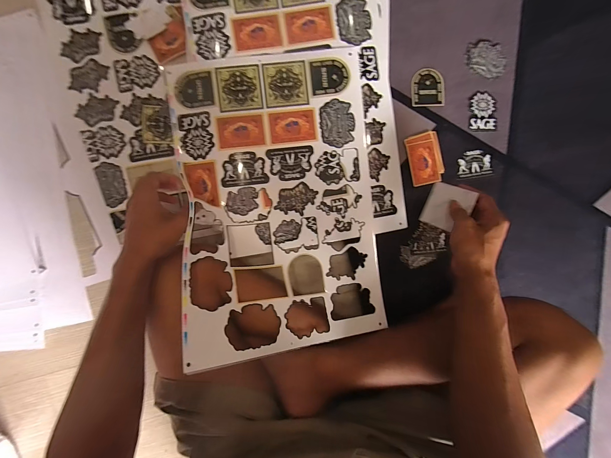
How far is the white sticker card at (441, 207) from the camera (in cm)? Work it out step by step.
Edges: (457, 186), (439, 229)
Physical size ≈ 7.6 cm
Size in pixels = √((457 − 439)² + (229 − 186)²) = 47 px
Focal length ≈ 260 px
Distance from the camera = focal length × physical size / size in pixels = 260 × 7.6 / 47 = 42.0 cm
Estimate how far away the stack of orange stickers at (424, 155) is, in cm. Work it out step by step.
Edges: (419, 133), (430, 184)
Physical size ≈ 9.9 cm
Size in pixels = √((430 − 419)² + (184 − 133)²) = 52 px
Distance from the camera = focal length × physical size / size in pixels = 260 × 9.9 / 52 = 49.5 cm
